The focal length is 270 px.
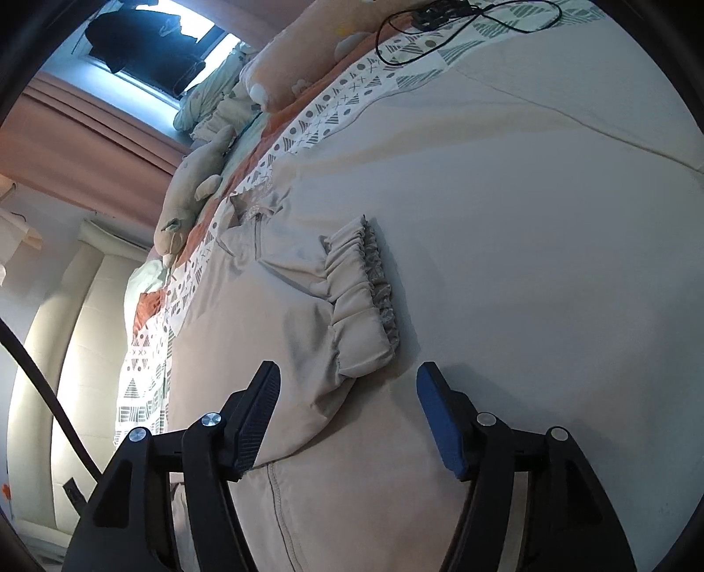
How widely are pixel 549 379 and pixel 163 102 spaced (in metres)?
2.022

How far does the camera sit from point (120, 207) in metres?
1.071

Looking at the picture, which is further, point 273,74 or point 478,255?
point 273,74

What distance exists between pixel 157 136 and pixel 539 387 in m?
1.614

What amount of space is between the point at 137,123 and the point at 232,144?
623mm

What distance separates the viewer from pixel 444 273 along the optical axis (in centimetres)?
14.9

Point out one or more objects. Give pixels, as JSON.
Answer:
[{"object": "black cable", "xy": [440, 12]}]

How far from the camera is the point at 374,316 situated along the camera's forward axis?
148 mm

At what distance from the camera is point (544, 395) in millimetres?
93

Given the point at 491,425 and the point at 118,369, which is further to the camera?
the point at 118,369

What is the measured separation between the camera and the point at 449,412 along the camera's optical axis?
0.084 m

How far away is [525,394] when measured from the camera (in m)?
0.099

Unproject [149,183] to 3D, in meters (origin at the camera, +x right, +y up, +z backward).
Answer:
(-1.016, 0.597, -1.093)

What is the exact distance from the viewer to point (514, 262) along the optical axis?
122 mm

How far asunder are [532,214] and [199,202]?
100.6cm

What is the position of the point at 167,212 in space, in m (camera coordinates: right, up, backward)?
(-0.650, 0.317, -0.834)

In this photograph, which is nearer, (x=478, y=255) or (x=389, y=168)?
(x=478, y=255)

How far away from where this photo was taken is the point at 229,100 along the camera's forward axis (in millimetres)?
960
